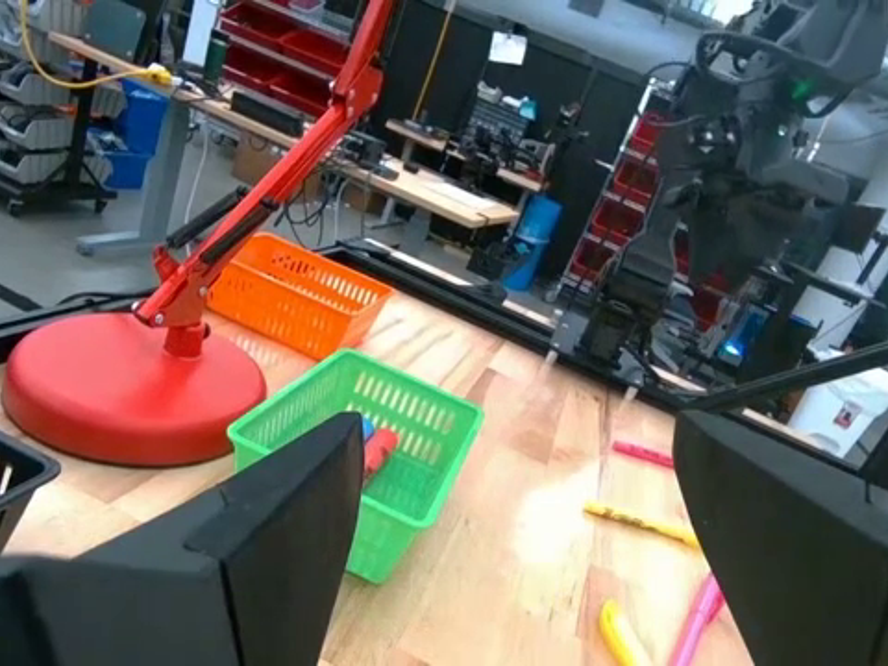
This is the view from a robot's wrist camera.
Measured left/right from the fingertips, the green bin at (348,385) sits 10.0 cm to the left.
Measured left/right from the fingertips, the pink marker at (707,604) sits 15.1 cm to the right.
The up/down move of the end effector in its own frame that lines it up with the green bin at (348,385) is 12.6 cm down.
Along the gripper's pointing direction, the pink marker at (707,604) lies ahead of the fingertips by 22.6 cm.
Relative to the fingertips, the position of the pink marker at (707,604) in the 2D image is lower.
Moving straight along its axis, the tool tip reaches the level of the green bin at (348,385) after 30.2 cm.
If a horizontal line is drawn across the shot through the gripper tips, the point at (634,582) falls below it.
